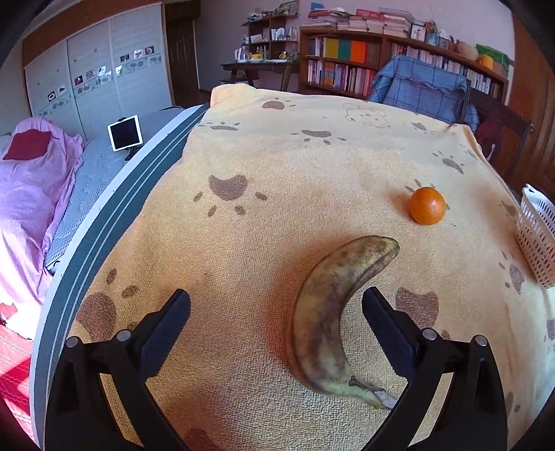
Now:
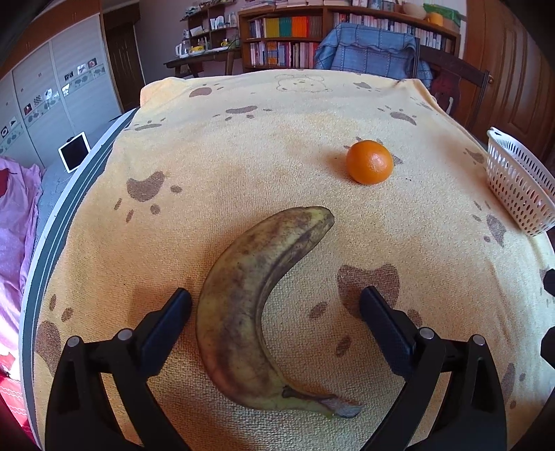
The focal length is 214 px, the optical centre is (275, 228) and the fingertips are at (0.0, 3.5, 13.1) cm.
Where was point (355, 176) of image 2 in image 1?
[414, 216]
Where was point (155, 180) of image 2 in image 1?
[237, 182]
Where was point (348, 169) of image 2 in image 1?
[409, 209]
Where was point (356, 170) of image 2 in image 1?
[416, 211]
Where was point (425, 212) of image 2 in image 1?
[463, 255]
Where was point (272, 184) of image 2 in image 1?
[349, 210]
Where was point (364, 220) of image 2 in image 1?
[418, 254]
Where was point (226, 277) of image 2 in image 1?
[325, 281]
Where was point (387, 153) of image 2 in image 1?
[442, 201]
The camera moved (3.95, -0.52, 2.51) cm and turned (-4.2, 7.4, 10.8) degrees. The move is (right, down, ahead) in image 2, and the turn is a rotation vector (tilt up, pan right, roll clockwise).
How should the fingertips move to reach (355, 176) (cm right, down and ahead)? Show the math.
In image 1: (414, 216)
Lens distortion: too large to triangulate
Depth ~ 16.0 cm
Right of the camera ~ 6.4 cm
Down from the camera ~ -4.2 cm
Offset = (right, down, depth) - fingertips = (6.4, -4.2, 16.0) - (0.0, 3.5, 13.1) = (6.4, -7.7, 2.9) cm
Would the fingertips close on that exact spot? no
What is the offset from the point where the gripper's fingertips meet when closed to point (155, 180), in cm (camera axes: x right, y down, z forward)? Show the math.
In image 1: (237, 182)
Lens distortion: too large to triangulate
Depth ~ 17.4 cm
Right of the camera ~ -11.2 cm
Down from the camera ~ -4.5 cm
Offset = (right, down, depth) - fingertips = (-11.2, -4.5, 17.4) - (0.0, 3.5, 13.1) = (-11.2, -8.0, 4.3) cm
Would the fingertips close on that exact spot? no
